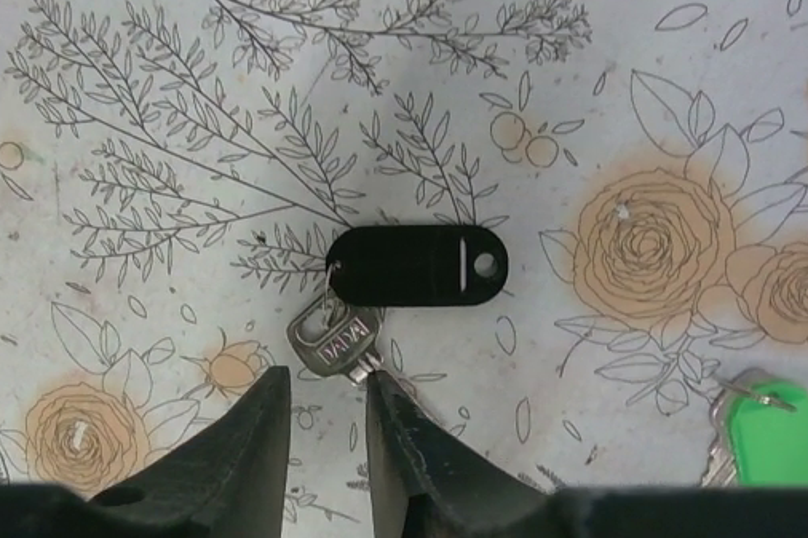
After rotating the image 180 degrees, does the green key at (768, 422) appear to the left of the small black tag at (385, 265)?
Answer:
Yes
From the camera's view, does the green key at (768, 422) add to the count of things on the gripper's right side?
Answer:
Yes
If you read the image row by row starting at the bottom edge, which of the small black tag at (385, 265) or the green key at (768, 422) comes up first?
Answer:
The green key
